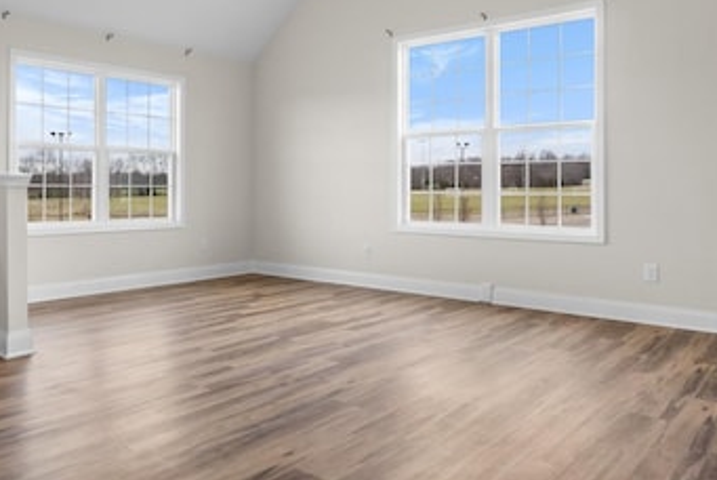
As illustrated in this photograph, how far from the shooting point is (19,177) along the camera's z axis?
139 inches

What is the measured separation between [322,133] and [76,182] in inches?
99.3

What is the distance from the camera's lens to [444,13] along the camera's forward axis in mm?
5670

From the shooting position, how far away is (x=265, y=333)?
14.3ft

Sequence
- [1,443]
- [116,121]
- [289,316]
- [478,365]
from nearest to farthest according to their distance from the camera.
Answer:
[1,443], [478,365], [289,316], [116,121]

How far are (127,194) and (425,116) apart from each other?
9.83 ft

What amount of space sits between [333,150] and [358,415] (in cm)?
395

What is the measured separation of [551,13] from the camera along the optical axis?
17.1ft

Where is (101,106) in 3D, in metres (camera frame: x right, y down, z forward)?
(-2.45, -1.27, 5.66)

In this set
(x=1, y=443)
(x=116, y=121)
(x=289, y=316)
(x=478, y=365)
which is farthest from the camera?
(x=116, y=121)

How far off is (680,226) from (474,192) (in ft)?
5.13

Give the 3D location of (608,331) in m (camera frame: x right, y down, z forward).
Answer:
(1.67, 0.59, 4.78)

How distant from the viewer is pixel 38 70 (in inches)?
201

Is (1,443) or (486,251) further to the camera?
(486,251)

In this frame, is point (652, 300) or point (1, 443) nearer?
point (1, 443)

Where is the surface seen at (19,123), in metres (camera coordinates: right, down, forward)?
(-2.92, -0.99, 5.02)

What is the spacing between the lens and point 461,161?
5.84 metres

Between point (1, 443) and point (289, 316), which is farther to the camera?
point (289, 316)

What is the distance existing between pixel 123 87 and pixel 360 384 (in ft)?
13.2

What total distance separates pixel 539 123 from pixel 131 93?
3.78m

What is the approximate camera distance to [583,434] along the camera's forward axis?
9.42 ft

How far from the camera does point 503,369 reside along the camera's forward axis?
3759 millimetres

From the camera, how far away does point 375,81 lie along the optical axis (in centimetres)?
617
